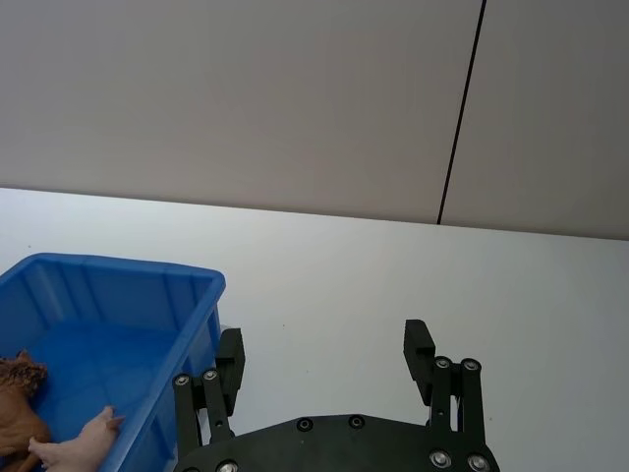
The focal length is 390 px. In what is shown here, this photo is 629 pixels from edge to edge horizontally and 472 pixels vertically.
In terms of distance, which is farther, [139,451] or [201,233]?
[201,233]

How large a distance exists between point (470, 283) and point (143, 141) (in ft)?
1.51

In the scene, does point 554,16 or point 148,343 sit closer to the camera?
point 148,343

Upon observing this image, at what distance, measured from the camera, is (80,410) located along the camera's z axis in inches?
11.34

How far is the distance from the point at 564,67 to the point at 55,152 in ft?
2.19

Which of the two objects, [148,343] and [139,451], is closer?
[139,451]

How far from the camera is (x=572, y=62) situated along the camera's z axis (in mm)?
404

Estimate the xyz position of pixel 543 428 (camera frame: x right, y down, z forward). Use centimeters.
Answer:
(17.4, 14.5, 29.0)

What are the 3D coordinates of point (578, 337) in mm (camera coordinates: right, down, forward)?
(253, 97, 365)

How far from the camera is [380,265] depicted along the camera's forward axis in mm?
451

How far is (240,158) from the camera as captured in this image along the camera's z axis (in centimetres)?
52.7

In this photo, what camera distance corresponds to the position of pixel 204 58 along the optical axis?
0.46 m

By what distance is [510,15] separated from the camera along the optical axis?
39.2 cm

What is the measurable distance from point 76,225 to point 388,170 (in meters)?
0.42

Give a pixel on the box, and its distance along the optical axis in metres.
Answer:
(109, 268), 0.325 metres

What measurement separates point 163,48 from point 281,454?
19.31 inches

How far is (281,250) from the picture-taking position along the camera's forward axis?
0.47 m

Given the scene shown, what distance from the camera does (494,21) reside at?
397mm
